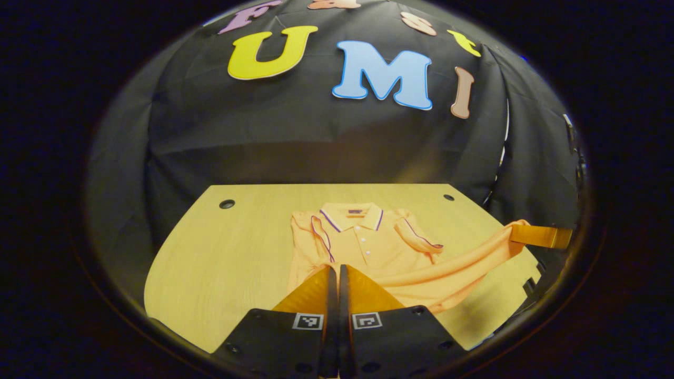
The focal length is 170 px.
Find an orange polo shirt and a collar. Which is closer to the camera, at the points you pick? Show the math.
Orange polo shirt: at (361, 236), depth ~ 39.7 cm
Collar: at (335, 211), depth ~ 48.0 cm
Comparison: 39.7 < 48.0
Closer: orange polo shirt
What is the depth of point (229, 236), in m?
0.348
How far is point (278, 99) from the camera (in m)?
0.483
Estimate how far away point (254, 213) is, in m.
0.447
